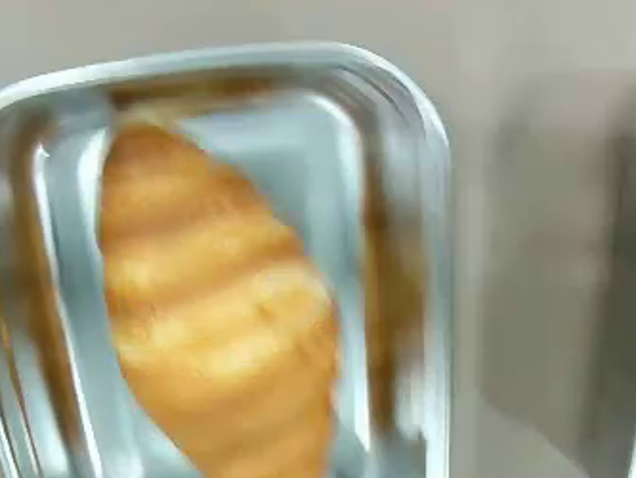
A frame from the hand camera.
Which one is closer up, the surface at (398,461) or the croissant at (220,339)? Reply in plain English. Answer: That would be the croissant at (220,339).
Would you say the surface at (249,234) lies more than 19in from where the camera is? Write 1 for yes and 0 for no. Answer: 0
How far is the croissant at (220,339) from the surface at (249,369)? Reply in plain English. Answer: Around 0.5in.
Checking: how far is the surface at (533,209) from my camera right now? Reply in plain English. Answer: About 9.6in from the camera.
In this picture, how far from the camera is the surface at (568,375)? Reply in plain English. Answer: The depth is 10.2in.
